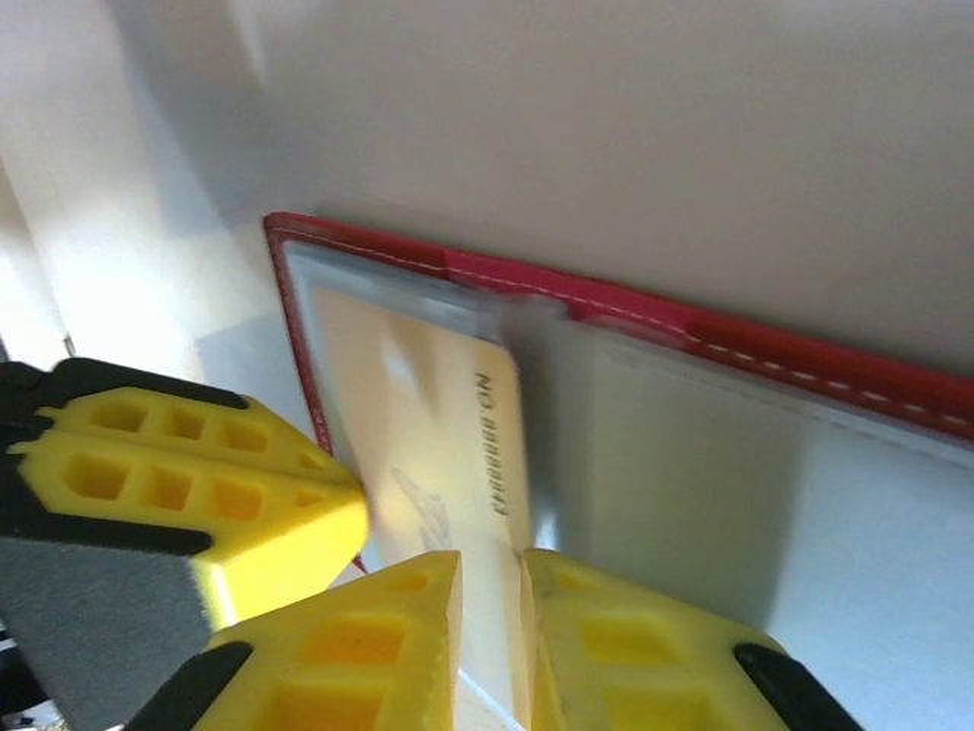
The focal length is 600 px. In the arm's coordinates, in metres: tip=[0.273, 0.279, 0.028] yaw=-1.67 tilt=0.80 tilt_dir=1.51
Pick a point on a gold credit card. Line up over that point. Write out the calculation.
Gold credit card: pixel (434, 427)
Going straight down, the gripper lands at: (548, 537)
Error right in the image ≈ -0.023 m
Error up in the image ≈ 0.014 m
Image right, in the arm's axes = (cos(yaw), sin(yaw)) = (cos(-1.67), sin(-1.67)) = (-0.099, -0.995)
Image up, in the arm's axes = (-sin(yaw), cos(yaw)) = (0.995, -0.099)
Move = error right × image right + error up × image up = -0.023 × (-0.099, -0.995) + 0.014 × (0.995, -0.099) = (0.016, 0.021) m
New position = tip + move = (0.273, 0.279) + (0.016, 0.021) = (0.289, 0.300) m
Length of the move = √(0.016² + 0.021²) = 0.026 m
Lined up before moving (within 0.02 m)? 0.026 ≥ 0.02, so no
